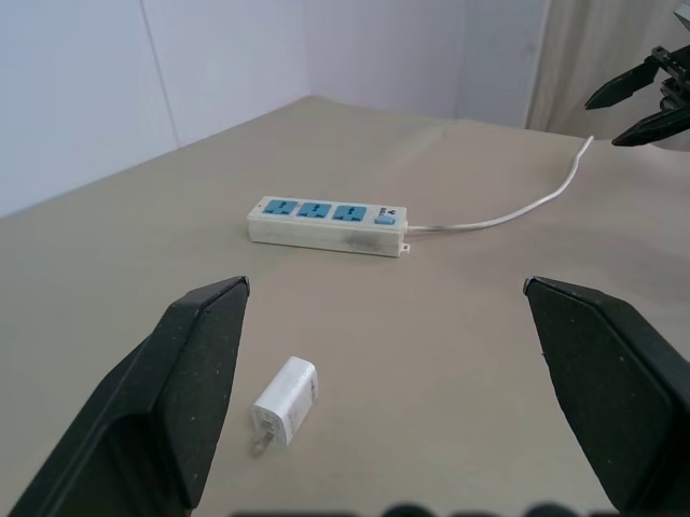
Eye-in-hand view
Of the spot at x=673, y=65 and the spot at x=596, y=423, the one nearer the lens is the spot at x=596, y=423.
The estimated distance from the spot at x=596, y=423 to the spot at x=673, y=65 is 18 inches.
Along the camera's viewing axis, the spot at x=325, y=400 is 12 inches out.
